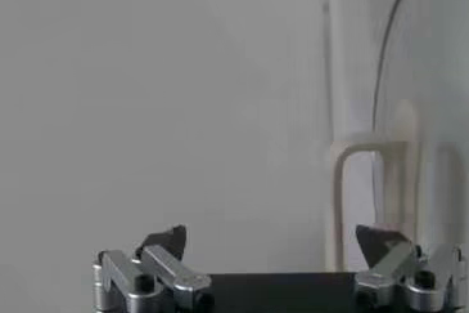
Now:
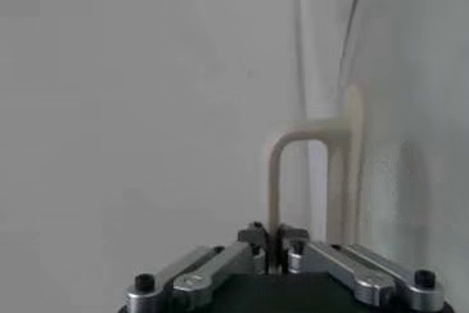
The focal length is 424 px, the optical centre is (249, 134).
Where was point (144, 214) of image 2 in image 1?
[174, 223]
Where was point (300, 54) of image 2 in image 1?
[328, 71]
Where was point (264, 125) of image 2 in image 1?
[292, 139]
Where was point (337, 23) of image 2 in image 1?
[370, 43]
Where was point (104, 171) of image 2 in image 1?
[137, 181]
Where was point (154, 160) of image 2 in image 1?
[185, 170]
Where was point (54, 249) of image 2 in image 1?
[86, 254]
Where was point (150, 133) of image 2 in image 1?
[182, 144]
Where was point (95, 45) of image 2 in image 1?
[133, 60]
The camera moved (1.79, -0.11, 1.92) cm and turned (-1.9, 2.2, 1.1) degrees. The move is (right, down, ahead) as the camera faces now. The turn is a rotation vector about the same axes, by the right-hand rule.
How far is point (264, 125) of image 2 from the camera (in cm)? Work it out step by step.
Match in image 1: (292, 139)
Lens distortion: small
Without the rotation = (292, 139) rotated by (1.9, -2.2, -1.1) degrees = (276, 124)
Shift in x = 276 - 264 = 12 px
Pixels from centre = 276 - 249 = 27 px
Depth = (focal length * move right - pixels from centre * move ahead) / shift = (424 * 1.79 - 27 * 1.92) / 12 = (758.96 - 51.84) / 12 = 707.12 / 12 = 58.9 cm
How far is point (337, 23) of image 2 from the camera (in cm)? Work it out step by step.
Match in image 1: (370, 43)
Lens distortion: small
Without the rotation = (370, 43) rotated by (1.9, -2.2, -1.1) degrees = (352, 27)
Shift in x = 352 - 337 = 15 px
Pixels from centre = 352 - 249 = 103 px
Depth = (focal length * move right - pixels from centre * move ahead) / shift = (424 * 1.79 - 103 * 1.92) / 15 = (758.96 - 197.76) / 15 = 561.2 / 15 = 37.4 cm
